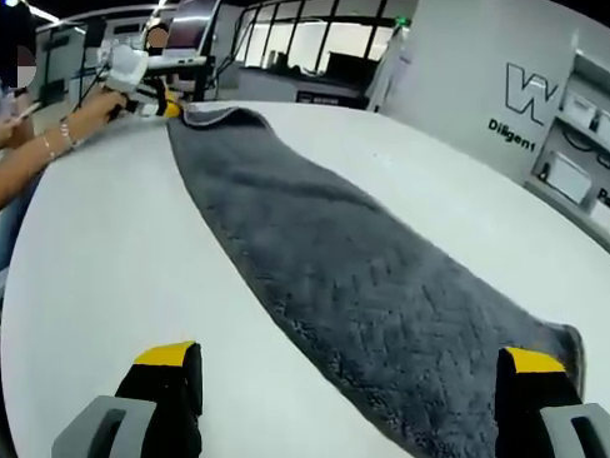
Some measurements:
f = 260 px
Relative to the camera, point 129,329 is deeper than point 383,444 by 29 millimetres.
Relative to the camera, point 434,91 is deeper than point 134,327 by 2063 millimetres.
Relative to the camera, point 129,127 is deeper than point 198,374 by 327 millimetres.
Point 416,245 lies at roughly 247 millimetres from the camera.
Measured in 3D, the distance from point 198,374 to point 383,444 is 98 millimetres.
